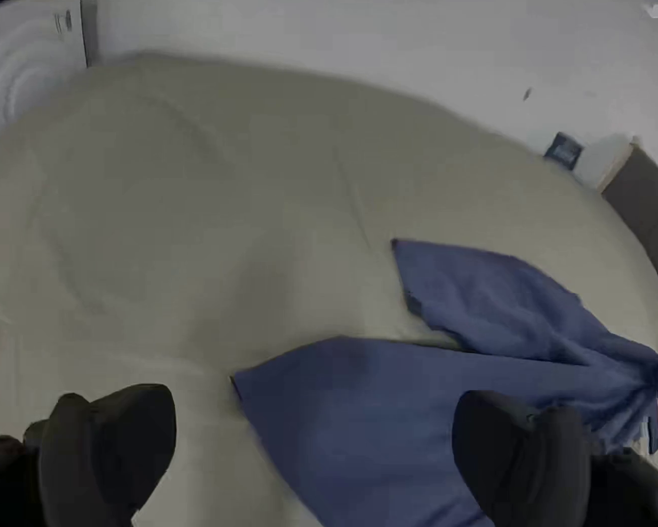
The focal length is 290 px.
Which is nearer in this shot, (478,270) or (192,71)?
(478,270)

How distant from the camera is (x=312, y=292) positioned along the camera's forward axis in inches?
10.32

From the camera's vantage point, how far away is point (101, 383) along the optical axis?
6.55 inches

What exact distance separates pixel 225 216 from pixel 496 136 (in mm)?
902

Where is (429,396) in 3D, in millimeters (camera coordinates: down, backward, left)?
(111, -215, -85)

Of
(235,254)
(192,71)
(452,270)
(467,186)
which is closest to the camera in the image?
(235,254)

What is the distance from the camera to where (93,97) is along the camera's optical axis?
1.358 feet

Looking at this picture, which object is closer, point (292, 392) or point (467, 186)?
point (292, 392)

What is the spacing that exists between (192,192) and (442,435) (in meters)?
0.36

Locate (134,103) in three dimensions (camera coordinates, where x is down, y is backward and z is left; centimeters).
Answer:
(-31.0, -41.2, 37.2)

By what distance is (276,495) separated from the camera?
0.16 m

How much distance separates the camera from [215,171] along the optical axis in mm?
334

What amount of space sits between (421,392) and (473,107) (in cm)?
97.7

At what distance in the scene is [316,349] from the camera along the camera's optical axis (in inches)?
8.97

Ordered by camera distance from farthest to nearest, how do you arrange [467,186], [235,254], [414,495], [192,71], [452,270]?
[192,71], [467,186], [452,270], [235,254], [414,495]

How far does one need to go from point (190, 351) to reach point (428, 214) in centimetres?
33.2

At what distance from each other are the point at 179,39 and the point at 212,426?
1078mm

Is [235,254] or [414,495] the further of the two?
[235,254]

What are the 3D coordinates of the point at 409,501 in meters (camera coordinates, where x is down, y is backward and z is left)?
(0.182, -0.164, -0.064)

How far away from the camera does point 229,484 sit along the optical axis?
154mm

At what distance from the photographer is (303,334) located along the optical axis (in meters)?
0.24

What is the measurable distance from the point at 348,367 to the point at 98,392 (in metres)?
0.21

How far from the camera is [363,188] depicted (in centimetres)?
37.7
